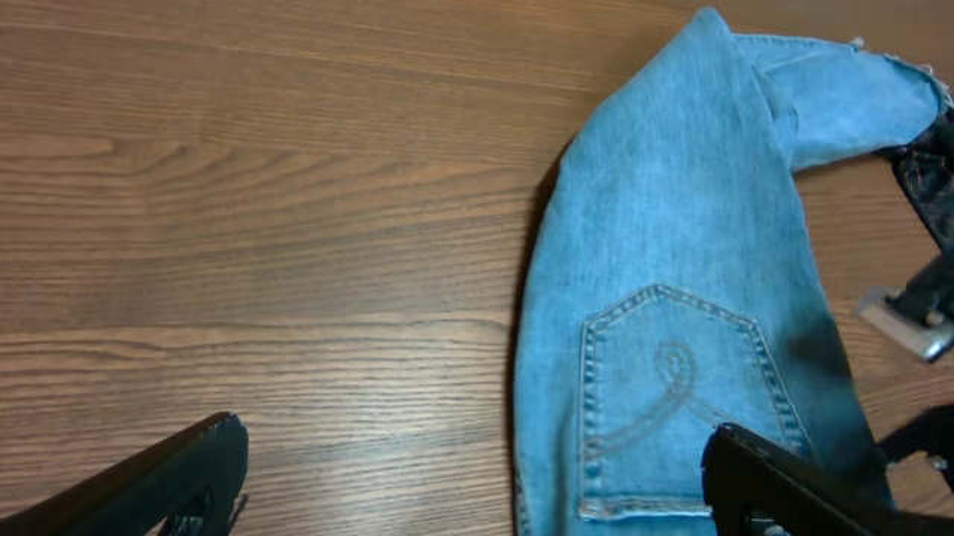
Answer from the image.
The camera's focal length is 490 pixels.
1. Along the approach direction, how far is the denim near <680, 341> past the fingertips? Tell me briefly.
About 7.1 in along the axis.
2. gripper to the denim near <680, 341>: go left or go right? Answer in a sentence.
I'd say right.
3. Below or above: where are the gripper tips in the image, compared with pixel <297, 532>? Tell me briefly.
The gripper tips appear above pixel <297, 532> in the image.
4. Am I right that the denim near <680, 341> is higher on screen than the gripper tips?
Yes.
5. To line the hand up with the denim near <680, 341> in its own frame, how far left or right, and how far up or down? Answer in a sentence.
It's 5.0 in right and 4.0 in down in the gripper's frame.
